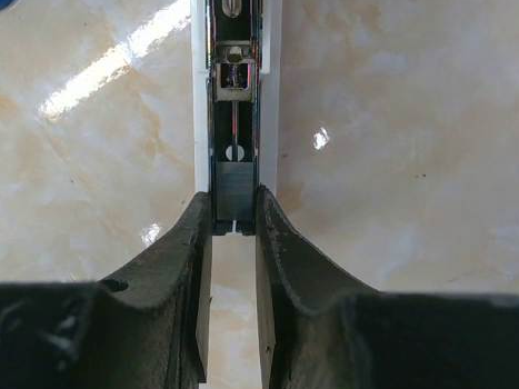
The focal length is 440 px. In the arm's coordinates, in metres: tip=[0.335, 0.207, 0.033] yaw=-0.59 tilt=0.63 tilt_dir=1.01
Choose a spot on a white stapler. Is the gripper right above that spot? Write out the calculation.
White stapler: pixel (235, 38)
Going straight down, the gripper lands at: (236, 200)
Error right in the image ≈ -0.001 m
Error up in the image ≈ 0.055 m
Image right, in the arm's axes = (cos(yaw), sin(yaw)) = (cos(-0.59), sin(-0.59)) = (0.831, -0.556)
Image up, in the arm's axes = (-sin(yaw), cos(yaw)) = (0.556, 0.831)
Move = error right × image right + error up × image up = -0.001 × (0.831, -0.556) + 0.055 × (0.556, 0.831) = (0.030, 0.046) m
New position = tip + move = (0.335, 0.207) + (0.030, 0.046) = (0.365, 0.253) m
Length of the move = √(0.030² + 0.046²) = 0.055 m
Lined up (within 0.02 m)? 0.055 ≥ 0.02, so no
